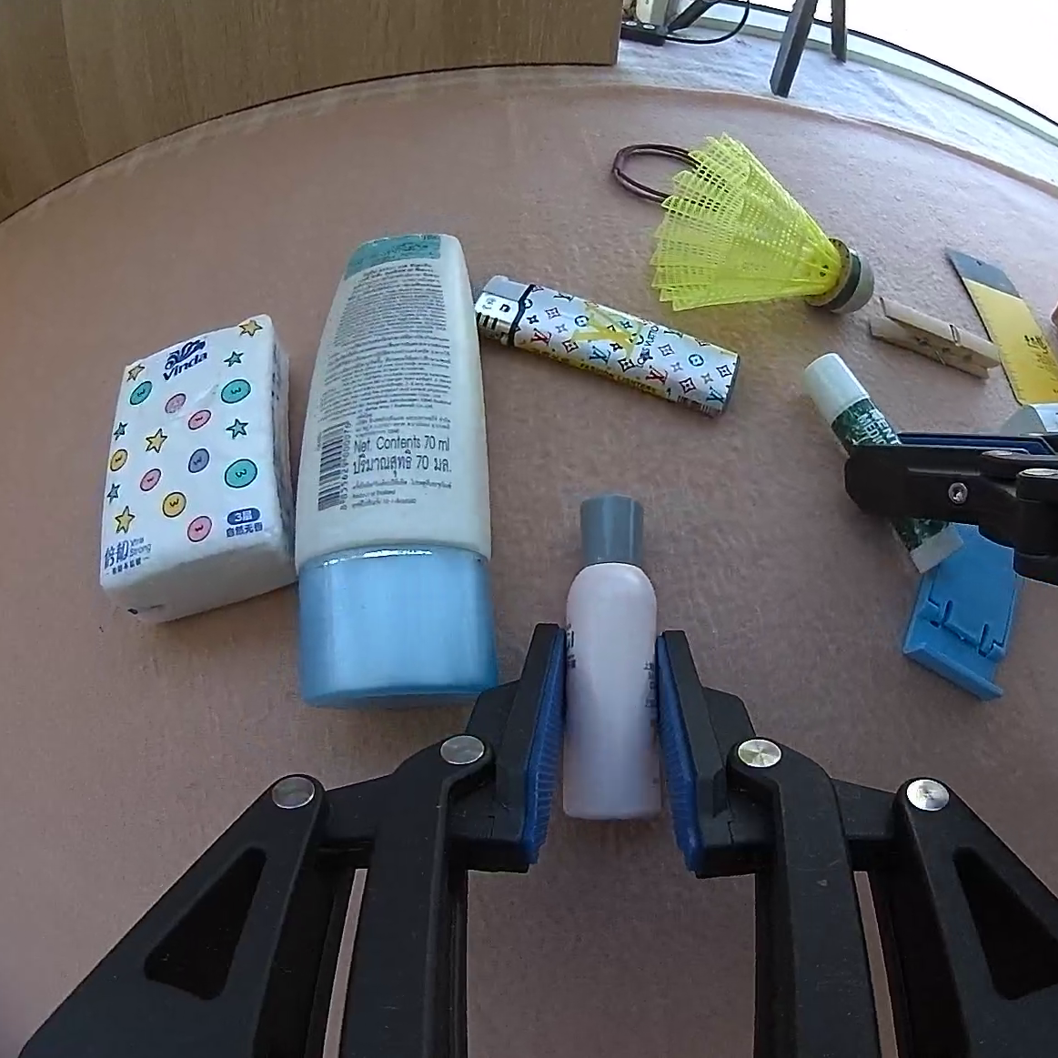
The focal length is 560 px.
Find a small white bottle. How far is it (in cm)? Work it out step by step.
Location: (612, 668)
Edges: (568, 658), (655, 658)
Apparent size = 655 − 568 = 87 px
Physical size ≈ 1.8 cm
Distance = focal length × physical size ÷ apparent size = 560 × 1.8 ÷ 87 = 11.6 cm
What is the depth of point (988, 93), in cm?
43.3
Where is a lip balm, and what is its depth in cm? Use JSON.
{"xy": [844, 408], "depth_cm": 15.3}
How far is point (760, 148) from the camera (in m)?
0.248
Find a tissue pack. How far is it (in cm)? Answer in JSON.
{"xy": [194, 468], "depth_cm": 10.6}
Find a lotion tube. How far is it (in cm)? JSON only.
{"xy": [394, 468], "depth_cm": 11.3}
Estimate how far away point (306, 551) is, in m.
0.106
